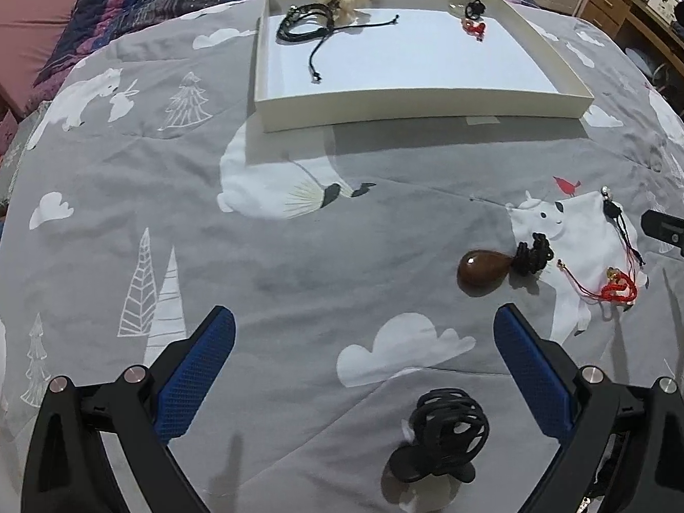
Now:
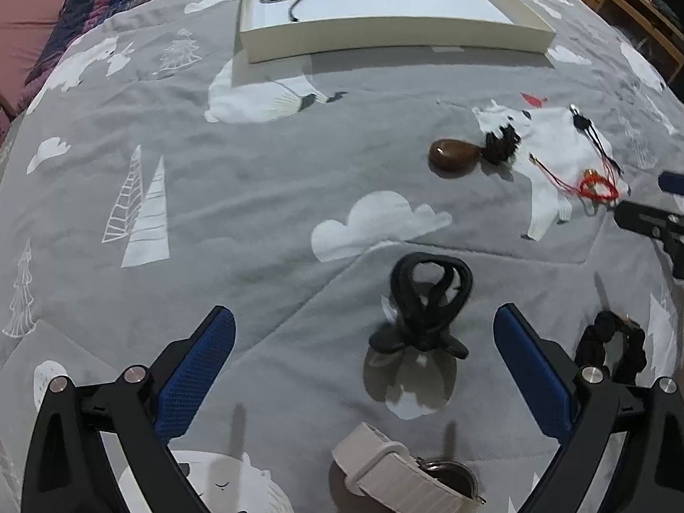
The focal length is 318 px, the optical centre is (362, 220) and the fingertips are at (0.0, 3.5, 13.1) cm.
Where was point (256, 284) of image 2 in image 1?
[282, 404]
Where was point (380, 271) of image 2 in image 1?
[402, 397]
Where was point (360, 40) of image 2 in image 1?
[388, 112]
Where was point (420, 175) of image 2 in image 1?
[447, 292]
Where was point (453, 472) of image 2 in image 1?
out of view
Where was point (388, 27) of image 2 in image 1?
[422, 99]
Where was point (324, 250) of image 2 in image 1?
[350, 376]
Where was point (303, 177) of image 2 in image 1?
[329, 295]
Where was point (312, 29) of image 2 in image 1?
[336, 101]
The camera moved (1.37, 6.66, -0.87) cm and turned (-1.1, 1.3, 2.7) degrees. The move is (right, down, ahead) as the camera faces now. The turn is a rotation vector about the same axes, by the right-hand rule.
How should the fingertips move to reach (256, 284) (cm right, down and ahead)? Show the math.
Match in image 1: (282, 404)
Lens distortion: too large to triangulate
Estimated depth ~ 15.9 cm
Right of the camera ~ -5.6 cm
Down from the camera ~ 3.4 cm
From the fingertips = (right, down, depth) - fingertips = (-5.6, 3.4, 15.9) - (0.0, 3.5, 13.1) = (-5.6, -0.1, 2.8) cm
If I closed now, would that point be between the fingertips? no
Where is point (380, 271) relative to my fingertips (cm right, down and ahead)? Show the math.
Match in image 1: (402, 397)
Lens distortion: too large to triangulate
Estimated depth ~ 16.7 cm
Right of the camera = (x - centre x) * depth / focal length = (380 - 362) * 16.7 / 318 = 0.9 cm
Down from the camera = (y - centre y) * depth / focal length = (271 - 220) * 16.7 / 318 = 2.7 cm
From the fingertips = (right, down, depth) - fingertips = (0.9, 2.7, 16.7) - (0.0, 3.5, 13.1) = (0.9, -0.8, 3.6) cm
If I closed now, would that point be between the fingertips? no
